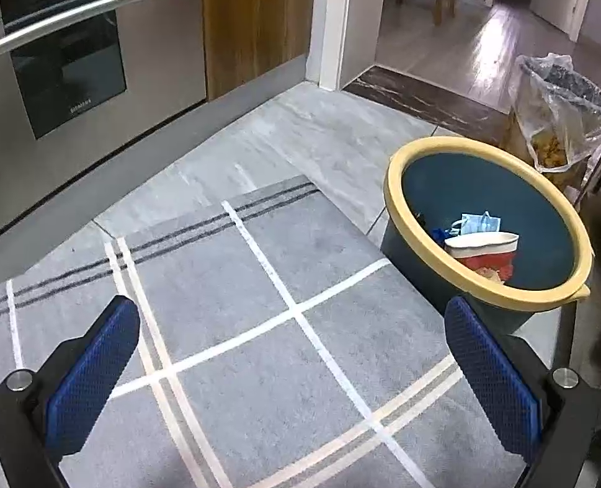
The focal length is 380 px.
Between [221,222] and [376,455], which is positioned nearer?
[376,455]

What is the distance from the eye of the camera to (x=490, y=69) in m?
1.388

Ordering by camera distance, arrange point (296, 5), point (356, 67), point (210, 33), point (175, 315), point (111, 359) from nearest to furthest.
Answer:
point (111, 359) → point (175, 315) → point (210, 33) → point (296, 5) → point (356, 67)

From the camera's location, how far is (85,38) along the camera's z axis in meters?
0.450

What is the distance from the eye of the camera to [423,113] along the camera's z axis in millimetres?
1026

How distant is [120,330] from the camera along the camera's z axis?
0.326ft

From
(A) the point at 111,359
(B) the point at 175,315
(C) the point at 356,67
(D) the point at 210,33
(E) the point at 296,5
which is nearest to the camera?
(A) the point at 111,359

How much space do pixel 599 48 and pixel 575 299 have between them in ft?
11.414

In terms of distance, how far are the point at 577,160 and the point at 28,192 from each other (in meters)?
1.008

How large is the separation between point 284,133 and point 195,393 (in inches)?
29.02

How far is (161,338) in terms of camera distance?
0.955 feet

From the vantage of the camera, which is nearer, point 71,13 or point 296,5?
point 71,13

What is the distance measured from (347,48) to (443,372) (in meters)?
0.970

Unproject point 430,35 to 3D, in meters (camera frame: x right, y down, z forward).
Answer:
(0.658, -1.010, 1.605)

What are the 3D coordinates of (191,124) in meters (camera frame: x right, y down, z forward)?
(-0.236, -0.255, 0.778)

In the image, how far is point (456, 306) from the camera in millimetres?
106

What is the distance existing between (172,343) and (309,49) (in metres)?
0.988

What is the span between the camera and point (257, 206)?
0.392m

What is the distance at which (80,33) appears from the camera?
436 millimetres

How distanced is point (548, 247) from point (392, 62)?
1101 mm

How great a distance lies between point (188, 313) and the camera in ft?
1.014

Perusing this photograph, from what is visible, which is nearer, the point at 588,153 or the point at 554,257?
the point at 554,257

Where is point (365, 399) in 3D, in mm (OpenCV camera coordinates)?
(49, 119, 271)
